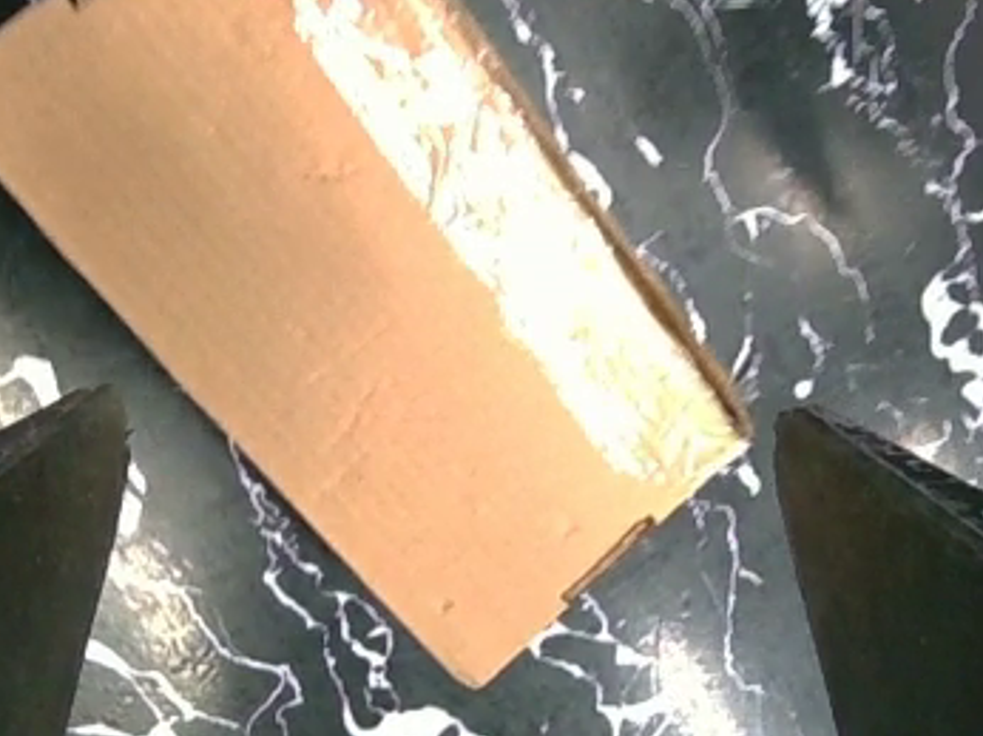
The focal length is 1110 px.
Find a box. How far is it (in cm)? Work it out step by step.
Location: (254, 120)
Edge pixels: (190, 396), (534, 121)
Span in the image = √((534 - 190)² + (396 - 121)²) = 440 px
Real span ≈ 9.4 cm
Distance from the camera = focal length × real span / span in the image = 1110 × 9.4 / 440 = 23.7 cm
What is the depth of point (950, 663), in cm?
9.6
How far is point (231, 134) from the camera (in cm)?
22.2
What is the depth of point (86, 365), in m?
0.271
